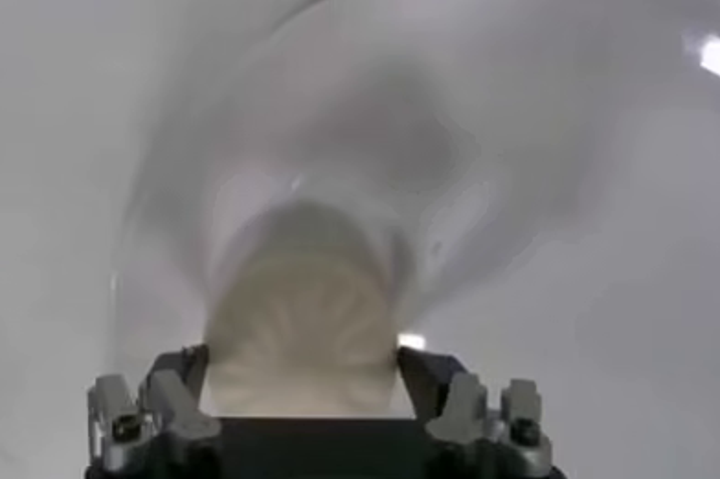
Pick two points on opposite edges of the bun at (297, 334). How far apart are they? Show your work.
Physical size: about 7.4 cm
Opposite edges: (206, 334), (395, 334)
Size in the image = 395 - 206 = 189 px
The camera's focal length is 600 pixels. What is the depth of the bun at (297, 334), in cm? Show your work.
Distance from the camera = focal length * physical size / size in the image = 600 * 7.4 / 189 = 23.5 cm
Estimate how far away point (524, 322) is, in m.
0.247
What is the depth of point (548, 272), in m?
0.245
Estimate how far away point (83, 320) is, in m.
0.264
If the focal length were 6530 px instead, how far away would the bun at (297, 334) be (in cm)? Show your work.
Distance from the camera = focal length * physical size / size in the image = 6530 * 7.4 / 189 = 255.7 cm
